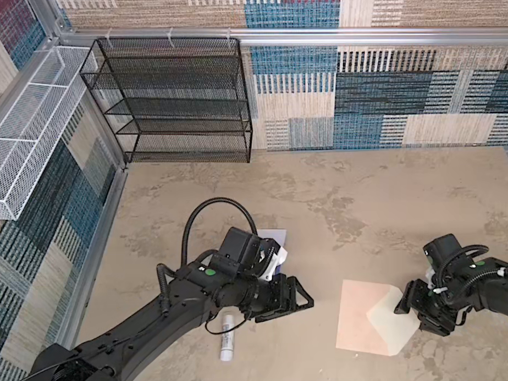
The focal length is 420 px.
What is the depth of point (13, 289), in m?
0.810
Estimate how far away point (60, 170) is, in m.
0.978
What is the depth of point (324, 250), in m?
1.023
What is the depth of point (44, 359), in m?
0.434
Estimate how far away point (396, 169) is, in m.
1.191
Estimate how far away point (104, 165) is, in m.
1.184
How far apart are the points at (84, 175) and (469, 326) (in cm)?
99.9
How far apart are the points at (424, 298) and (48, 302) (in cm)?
80.2
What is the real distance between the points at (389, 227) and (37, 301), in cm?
80.6
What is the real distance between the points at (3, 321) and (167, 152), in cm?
60.4
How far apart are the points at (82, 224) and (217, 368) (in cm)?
52.3
